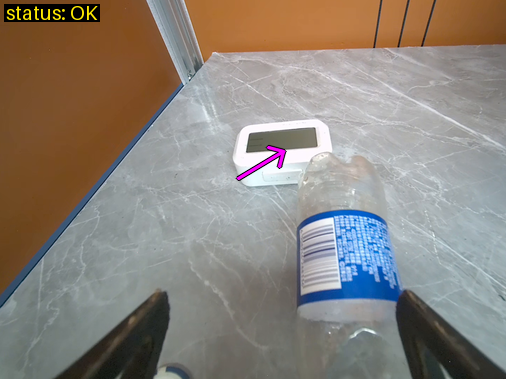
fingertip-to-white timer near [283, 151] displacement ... 0 cm to the right, 1 cm up and 13 cm forward
